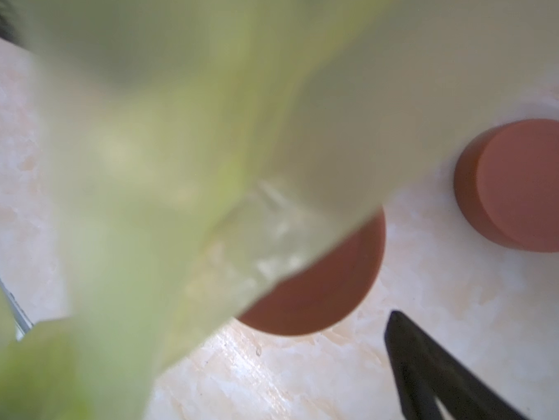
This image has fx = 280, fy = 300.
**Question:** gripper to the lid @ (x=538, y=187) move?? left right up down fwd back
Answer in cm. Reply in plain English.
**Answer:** Your fingertips get to the lid @ (x=538, y=187) if you move the hand 18.6 cm to the right, 0.1 cm up and 9.5 cm forward.

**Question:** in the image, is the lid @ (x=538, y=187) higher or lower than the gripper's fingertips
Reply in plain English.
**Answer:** In the image, the lid @ (x=538, y=187) appears higher than the gripper's fingertips.

